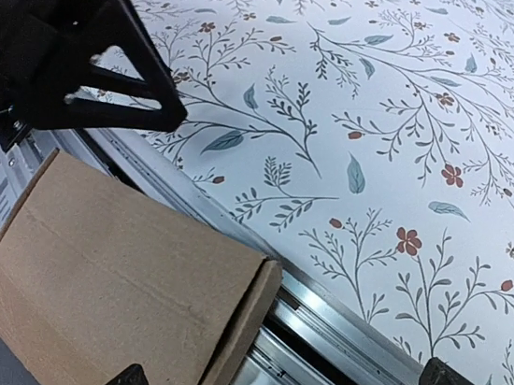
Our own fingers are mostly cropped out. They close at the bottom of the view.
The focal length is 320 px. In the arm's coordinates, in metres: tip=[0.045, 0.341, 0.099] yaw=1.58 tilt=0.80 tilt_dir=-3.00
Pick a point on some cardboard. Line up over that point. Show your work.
Cardboard: pixel (107, 281)
Spot straight below the gripper: (303, 360)
Error right in the image ≈ -0.096 m
Error up in the image ≈ 0.040 m
Image right, in the arm's axes = (cos(yaw), sin(yaw)) = (cos(1.58), sin(1.58)) = (-0.009, 1.000)
Image up, in the arm's axes = (-sin(yaw), cos(yaw)) = (-1.000, -0.009)
Move = error right × image right + error up × image up = -0.096 × (-0.009, 1.000) + 0.040 × (-1.000, -0.009) = (-0.039, -0.096) m
Goal = tip + move = (0.045, 0.341) + (-0.039, -0.096) = (0.006, 0.245) m
Distance to move = √((-0.039)² + (-0.096)²) = 0.104 m
Lined up to begin with (within 0.02 m)? 0.104 ≥ 0.02, so no
